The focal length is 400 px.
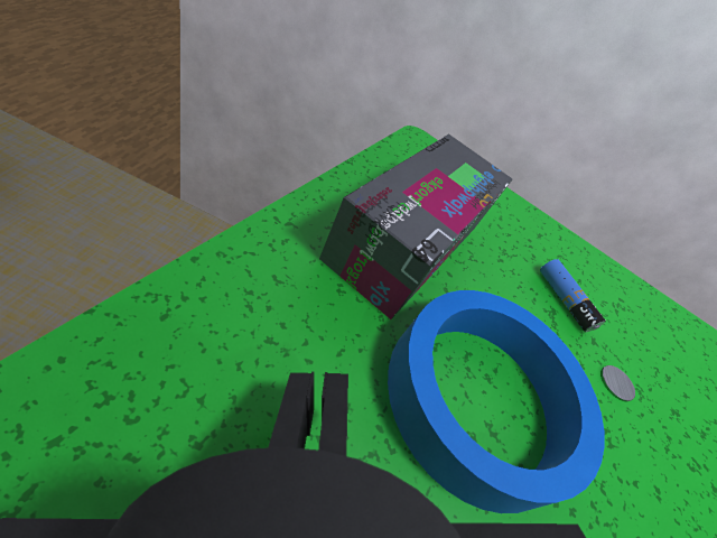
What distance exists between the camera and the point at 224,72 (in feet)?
1.799

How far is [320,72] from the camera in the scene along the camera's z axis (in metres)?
0.506

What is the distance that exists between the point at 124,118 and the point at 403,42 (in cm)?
148.8

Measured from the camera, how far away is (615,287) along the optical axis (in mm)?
302

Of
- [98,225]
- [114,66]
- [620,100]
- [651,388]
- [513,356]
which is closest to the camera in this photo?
[98,225]

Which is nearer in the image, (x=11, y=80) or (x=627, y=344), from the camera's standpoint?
(x=627, y=344)

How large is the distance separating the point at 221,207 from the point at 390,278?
0.608 m

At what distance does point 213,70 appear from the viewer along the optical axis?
21.71 inches

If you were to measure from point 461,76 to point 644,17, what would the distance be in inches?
6.85

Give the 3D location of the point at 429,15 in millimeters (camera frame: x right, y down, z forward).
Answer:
(77, -274, 429)

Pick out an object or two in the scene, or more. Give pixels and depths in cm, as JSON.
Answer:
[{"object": "battery", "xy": [573, 296], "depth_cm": 25.8}, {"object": "coin", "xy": [617, 383], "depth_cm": 23.4}, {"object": "box", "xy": [410, 221], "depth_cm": 19.1}]

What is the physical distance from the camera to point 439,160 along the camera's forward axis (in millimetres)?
236

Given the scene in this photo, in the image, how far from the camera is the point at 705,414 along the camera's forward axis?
0.246 metres

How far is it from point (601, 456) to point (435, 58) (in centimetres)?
42.9

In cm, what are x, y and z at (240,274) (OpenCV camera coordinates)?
(-5.9, 0.3, 19.8)

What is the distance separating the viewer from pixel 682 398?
248 mm

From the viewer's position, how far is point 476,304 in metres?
0.205

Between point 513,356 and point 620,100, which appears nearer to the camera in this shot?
point 513,356
